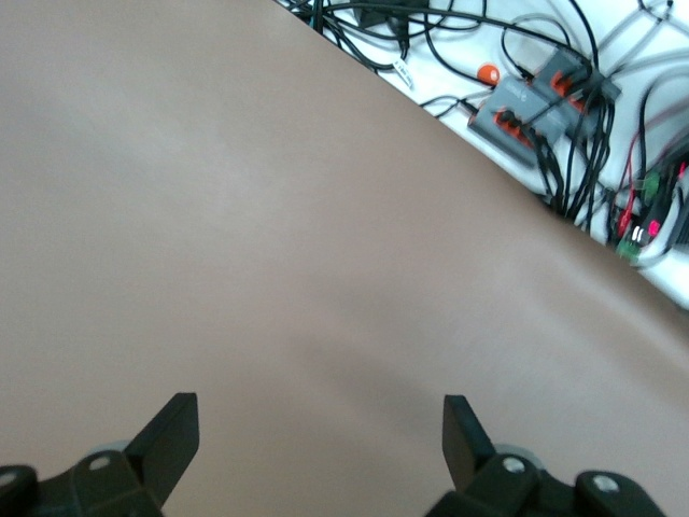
From the lens, the grey box at (x=538, y=102) is about 45 cm away.
Looking through the camera, the surface at (x=312, y=128) is about 45 cm away.
In this image, the depth of the surface at (x=396, y=321) is roughly 48 cm.
